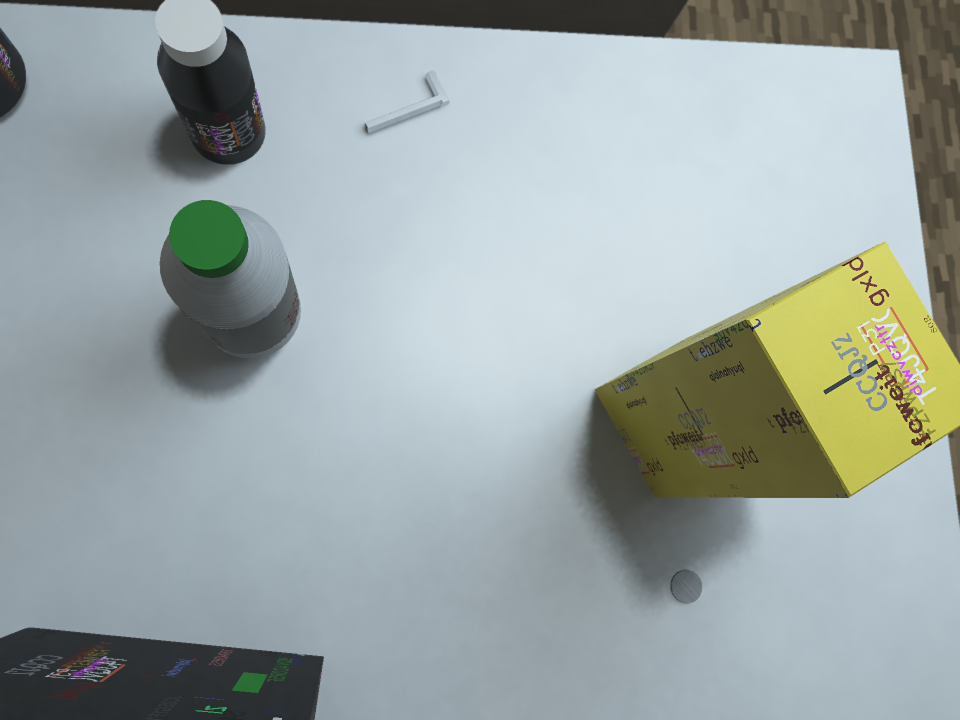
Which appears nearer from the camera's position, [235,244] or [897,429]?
[897,429]

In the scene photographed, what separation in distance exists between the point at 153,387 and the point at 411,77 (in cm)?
24.5

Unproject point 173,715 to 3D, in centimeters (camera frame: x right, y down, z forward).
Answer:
(-11.4, 13.2, 29.9)

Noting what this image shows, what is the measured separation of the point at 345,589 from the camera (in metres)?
0.450

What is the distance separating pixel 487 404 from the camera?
0.479m

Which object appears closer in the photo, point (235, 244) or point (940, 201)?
point (235, 244)

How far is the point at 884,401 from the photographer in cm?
29.9

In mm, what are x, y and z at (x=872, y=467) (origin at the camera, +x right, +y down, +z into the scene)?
(143, 39, 294)

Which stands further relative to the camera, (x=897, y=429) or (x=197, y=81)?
(x=197, y=81)

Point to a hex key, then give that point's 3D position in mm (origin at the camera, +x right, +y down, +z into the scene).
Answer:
(413, 108), at (-41, -155, 496)

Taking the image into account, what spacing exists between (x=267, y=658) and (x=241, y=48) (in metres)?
0.312

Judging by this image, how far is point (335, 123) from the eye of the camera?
19.46 inches

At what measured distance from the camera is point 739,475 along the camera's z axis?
0.365 metres

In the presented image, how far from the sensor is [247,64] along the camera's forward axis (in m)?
0.410

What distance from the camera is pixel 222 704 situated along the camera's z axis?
1.056ft

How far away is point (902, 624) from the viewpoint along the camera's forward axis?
1.619 feet

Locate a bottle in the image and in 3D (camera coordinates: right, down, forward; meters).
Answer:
(231,278), at (-0.108, -0.035, 0.350)

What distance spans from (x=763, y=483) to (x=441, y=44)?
13.27 inches

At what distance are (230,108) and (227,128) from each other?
0.064 feet
